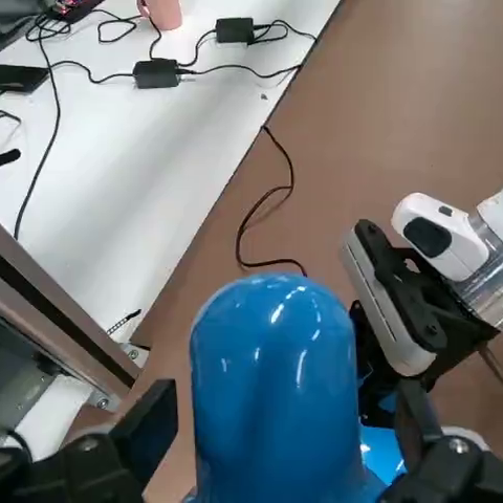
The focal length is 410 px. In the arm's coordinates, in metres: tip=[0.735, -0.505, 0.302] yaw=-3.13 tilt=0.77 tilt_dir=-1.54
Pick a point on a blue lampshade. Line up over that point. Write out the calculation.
Blue lampshade: at (275, 388)
Where the gripper would land: (288, 388)
Offset right in the image ≈ 0.000 m
Offset up in the image ≈ -0.013 m
Image right, in the arm's axes = (cos(yaw), sin(yaw)) = (cos(-3.13), sin(-3.13)) = (-1.000, -0.012)
Image up, in the arm's axes = (-sin(yaw), cos(yaw)) = (0.012, -1.000)
Move = offset right × image right + offset up × image up = 0.000 × (-1.000, -0.012) + (-0.013) × (0.012, -1.000) = (0.000, 0.013) m
Goal = tip + move = (0.735, -0.505) + (0.000, 0.013) = (0.735, -0.492) m
Distance to move = √(0.000² + 0.013²) = 0.013 m
Lined up already (within 0.02 m)? 0.013 < 0.02, so yes
